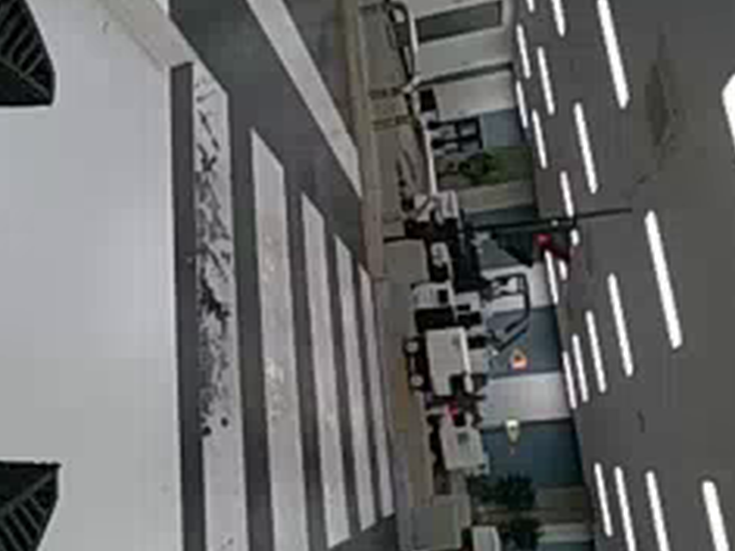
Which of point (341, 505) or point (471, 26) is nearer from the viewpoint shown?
point (341, 505)

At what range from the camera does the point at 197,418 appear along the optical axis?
96.08 inches

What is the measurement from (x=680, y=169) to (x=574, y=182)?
4.847 m

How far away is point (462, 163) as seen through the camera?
14.958m

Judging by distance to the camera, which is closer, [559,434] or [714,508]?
[714,508]

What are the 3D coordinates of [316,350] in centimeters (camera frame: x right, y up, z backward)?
(-33.4, -47.2, -425.8)

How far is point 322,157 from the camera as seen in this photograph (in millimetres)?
5310

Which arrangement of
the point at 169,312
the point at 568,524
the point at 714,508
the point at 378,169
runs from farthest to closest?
the point at 568,524 → the point at 378,169 → the point at 714,508 → the point at 169,312

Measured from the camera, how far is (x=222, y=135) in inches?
123.91

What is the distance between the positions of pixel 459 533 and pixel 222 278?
15.067 ft

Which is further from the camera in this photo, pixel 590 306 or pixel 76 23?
pixel 590 306

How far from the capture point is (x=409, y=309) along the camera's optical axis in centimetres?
859.7

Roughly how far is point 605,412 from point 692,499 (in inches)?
165.22

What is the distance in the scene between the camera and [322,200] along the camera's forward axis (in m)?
5.086

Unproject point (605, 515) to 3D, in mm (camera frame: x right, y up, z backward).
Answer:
(3984, -4059, -11761)

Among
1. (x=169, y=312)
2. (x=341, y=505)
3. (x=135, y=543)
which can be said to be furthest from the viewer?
(x=341, y=505)

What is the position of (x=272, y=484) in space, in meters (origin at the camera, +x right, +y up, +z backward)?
(-0.451, -0.978, -3.132)

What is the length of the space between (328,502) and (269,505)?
1.095 meters

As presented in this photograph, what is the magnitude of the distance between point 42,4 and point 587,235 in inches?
401.04

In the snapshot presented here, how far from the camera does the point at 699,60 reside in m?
4.812

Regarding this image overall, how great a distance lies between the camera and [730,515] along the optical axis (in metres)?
5.438

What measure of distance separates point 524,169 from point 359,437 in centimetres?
1065.3

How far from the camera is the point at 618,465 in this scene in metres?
10.038
